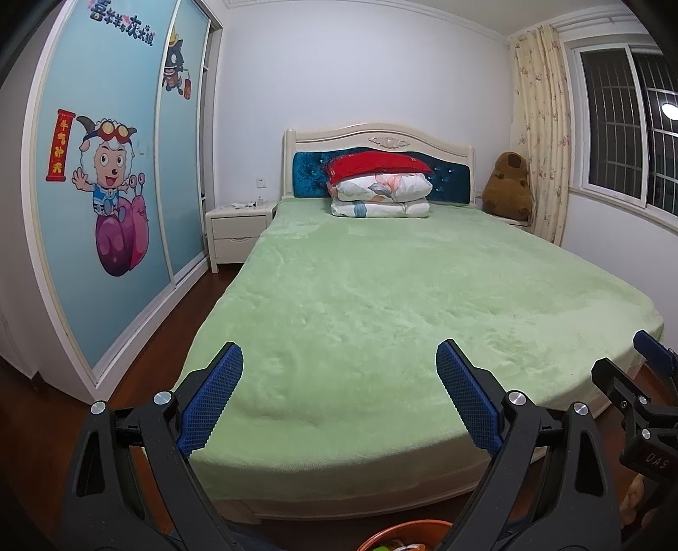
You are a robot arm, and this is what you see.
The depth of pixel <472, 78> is 70.6 inches.
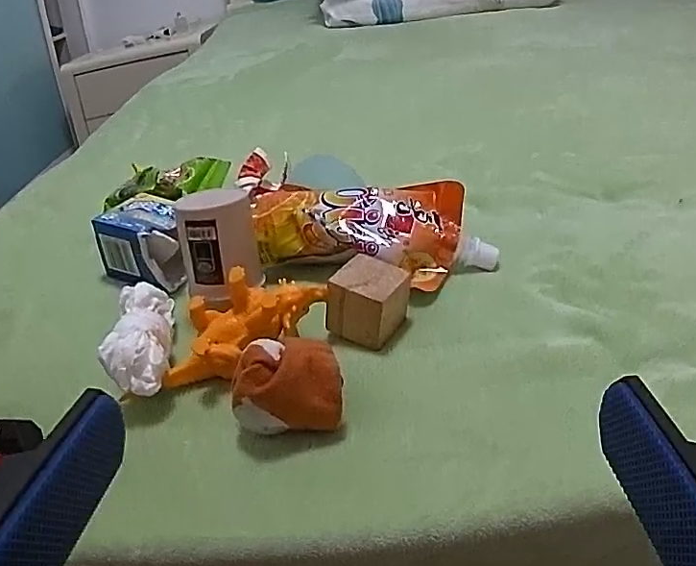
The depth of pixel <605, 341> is 11.5 inches.
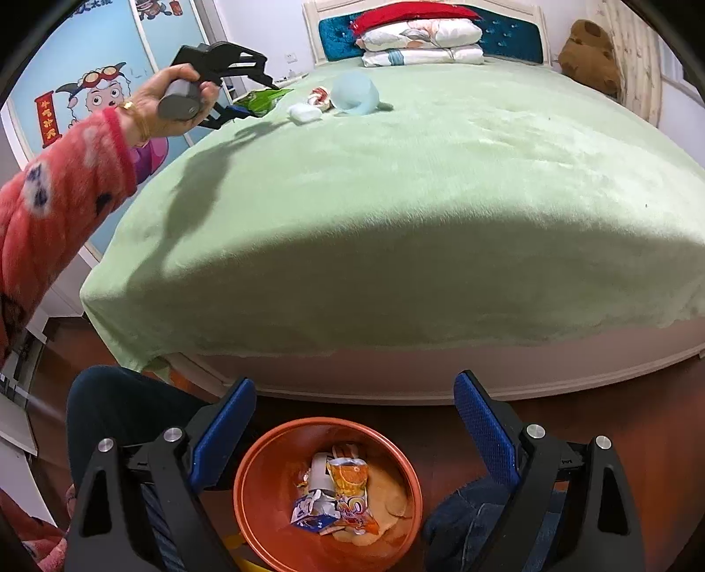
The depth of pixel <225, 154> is 11.8 inches.
